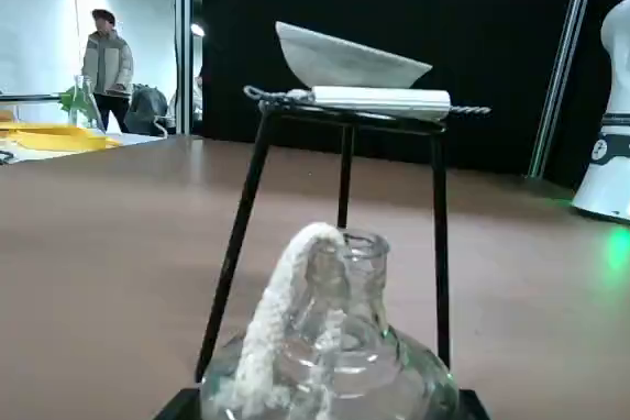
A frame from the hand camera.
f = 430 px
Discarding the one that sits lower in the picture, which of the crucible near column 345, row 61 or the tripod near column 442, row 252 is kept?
the crucible
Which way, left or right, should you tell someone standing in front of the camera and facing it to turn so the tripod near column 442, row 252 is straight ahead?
left
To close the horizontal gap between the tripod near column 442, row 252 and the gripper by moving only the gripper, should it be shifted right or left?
right
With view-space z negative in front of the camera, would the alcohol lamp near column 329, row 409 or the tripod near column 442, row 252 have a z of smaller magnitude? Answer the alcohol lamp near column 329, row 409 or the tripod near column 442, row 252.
the alcohol lamp
